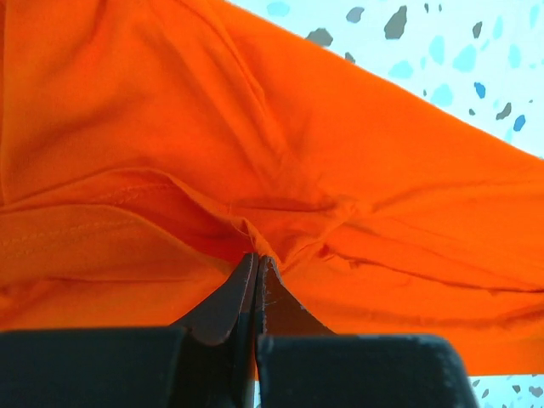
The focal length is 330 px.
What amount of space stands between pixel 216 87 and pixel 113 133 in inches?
2.22

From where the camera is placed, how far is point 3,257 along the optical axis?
0.157 metres

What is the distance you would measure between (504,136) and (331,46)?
176 mm

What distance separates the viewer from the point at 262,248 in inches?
7.58

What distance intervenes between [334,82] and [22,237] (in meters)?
0.187

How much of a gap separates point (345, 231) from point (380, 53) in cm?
12.0

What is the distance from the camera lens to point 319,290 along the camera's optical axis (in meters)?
0.234

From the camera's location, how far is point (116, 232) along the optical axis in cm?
17.5

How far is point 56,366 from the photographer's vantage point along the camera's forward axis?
0.031 m

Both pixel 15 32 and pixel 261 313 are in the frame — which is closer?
pixel 261 313

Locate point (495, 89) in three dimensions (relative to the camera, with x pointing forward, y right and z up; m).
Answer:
(0.259, 0.173, 0.093)

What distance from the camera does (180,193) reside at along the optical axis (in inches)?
7.27

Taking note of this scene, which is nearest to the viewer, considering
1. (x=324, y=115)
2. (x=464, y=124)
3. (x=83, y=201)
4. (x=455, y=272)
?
(x=83, y=201)

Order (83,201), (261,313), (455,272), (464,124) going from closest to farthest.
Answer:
(261,313)
(83,201)
(464,124)
(455,272)

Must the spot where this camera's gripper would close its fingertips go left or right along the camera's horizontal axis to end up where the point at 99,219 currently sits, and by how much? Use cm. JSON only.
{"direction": "left", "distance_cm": 8.4}

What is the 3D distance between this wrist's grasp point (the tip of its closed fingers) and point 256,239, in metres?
0.044

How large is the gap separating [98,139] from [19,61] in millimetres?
42

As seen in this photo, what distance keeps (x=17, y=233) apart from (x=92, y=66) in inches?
3.42

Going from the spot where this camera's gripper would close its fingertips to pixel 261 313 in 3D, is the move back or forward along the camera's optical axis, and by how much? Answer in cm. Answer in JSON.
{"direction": "back", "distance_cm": 6.4}

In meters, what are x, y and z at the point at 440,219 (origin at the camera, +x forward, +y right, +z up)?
(0.258, 0.128, -0.010)

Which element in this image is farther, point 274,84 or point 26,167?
point 274,84

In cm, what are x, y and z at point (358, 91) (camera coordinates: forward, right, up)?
(20.8, 5.1, 7.3)

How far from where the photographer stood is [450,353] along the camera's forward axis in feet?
0.108

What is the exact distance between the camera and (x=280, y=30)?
183 millimetres

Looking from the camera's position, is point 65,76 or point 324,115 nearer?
point 65,76

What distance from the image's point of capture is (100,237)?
17.3 centimetres

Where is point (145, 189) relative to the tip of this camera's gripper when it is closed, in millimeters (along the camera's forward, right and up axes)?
(30, -63, 33)
